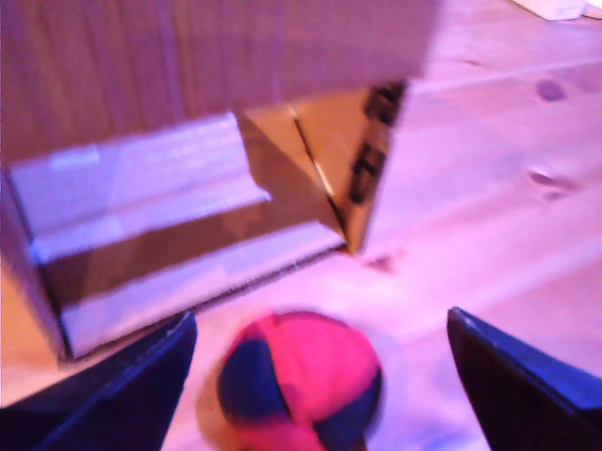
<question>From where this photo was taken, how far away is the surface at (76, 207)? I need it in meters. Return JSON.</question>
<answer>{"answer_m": 0.181}</answer>
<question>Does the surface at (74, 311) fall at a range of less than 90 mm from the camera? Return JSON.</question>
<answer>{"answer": false}</answer>
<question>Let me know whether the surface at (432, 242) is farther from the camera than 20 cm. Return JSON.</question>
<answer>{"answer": true}</answer>
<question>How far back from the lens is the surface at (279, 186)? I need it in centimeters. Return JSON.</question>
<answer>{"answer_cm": 21.9}</answer>
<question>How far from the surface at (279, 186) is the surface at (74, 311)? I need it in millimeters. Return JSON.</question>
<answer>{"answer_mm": 108}</answer>
